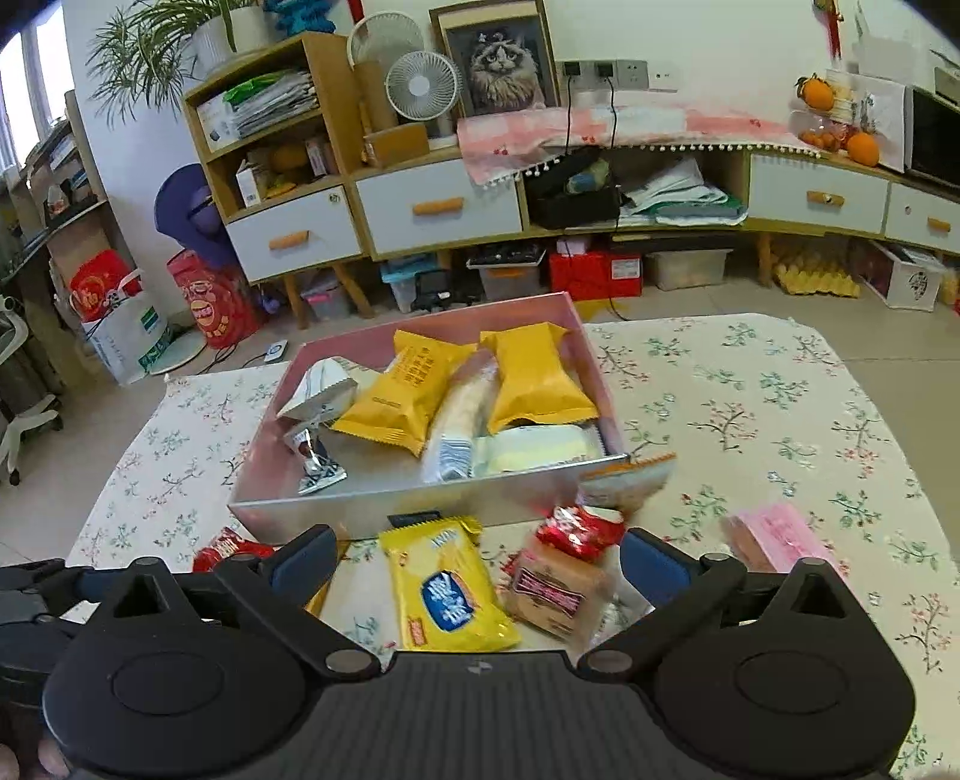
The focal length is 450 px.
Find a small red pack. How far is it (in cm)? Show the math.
Position in the image: (579, 531)
Edges: (574, 557), (587, 505)
Apparent span = √((587 - 574)² + (557 - 505)²) = 54 px
True span ≈ 2.7 cm
Depth = focal length × true span / apparent span = 450 × 2.7 / 54 = 22.5 cm
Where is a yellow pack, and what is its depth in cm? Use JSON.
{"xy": [444, 587], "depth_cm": 21.4}
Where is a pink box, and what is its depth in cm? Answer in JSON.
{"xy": [383, 498], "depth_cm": 24.3}
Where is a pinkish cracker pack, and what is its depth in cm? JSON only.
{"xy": [558, 591], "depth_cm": 19.8}
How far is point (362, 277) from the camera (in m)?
1.140
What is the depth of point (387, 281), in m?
1.085
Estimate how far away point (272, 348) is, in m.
1.158
